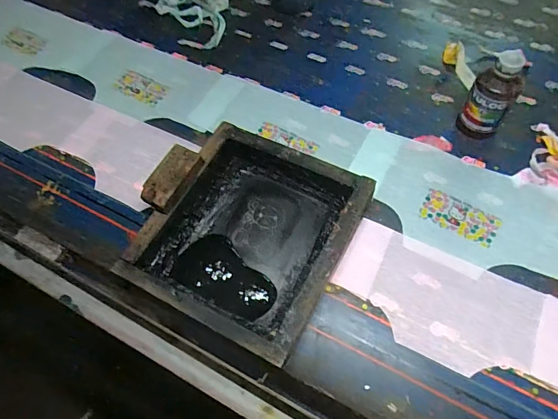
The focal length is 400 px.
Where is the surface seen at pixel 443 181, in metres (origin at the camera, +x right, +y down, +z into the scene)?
(0.237, -0.040, 0.577)

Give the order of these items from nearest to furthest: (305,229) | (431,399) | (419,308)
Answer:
(431,399) < (419,308) < (305,229)

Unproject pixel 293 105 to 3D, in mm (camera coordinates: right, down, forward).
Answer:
(25, -174, 671)

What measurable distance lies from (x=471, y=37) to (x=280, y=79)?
353 mm

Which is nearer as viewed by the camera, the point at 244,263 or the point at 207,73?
the point at 244,263

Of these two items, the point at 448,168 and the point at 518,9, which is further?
the point at 518,9

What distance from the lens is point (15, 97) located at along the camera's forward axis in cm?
73.6

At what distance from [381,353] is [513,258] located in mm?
213

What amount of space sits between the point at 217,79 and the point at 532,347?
606mm

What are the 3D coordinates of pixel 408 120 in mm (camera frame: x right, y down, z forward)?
(206, -141, 637)

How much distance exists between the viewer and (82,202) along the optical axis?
2.015 ft

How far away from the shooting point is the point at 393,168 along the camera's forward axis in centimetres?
59.0

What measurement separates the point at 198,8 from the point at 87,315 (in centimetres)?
61.5

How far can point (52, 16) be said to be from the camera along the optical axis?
0.862 metres

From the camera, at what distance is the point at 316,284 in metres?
0.473

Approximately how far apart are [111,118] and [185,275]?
0.333 meters

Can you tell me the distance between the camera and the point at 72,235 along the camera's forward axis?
604 mm

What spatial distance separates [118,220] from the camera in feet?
1.922

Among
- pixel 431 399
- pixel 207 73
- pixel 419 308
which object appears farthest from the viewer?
pixel 207 73

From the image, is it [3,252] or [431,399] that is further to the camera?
[3,252]

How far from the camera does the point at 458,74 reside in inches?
26.79

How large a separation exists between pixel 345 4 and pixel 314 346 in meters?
0.661

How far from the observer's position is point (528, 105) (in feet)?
2.100
